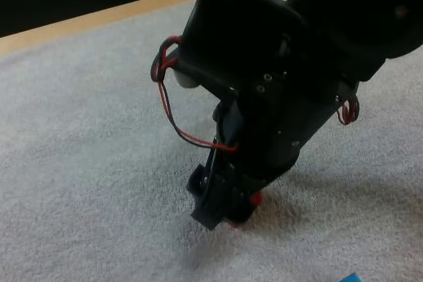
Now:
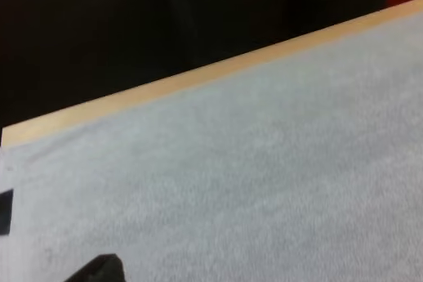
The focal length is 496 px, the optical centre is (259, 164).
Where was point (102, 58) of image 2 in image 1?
out of view
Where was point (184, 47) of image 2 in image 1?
out of view
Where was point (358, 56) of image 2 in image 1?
out of view
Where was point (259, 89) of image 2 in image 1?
out of view
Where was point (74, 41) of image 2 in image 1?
out of view
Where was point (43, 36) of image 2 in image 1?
out of view
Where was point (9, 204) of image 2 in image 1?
out of view
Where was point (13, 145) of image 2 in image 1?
out of view
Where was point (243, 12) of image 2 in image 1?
out of view
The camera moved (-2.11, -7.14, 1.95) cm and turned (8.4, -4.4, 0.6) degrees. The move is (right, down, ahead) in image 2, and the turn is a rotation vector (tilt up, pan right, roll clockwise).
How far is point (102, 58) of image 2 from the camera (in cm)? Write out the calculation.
In image 1: out of view, so can't triangulate
Estimated depth ≈ 74.7 cm
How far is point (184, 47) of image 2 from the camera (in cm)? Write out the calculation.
In image 1: out of view, so can't triangulate
Estimated depth ≈ 75.1 cm
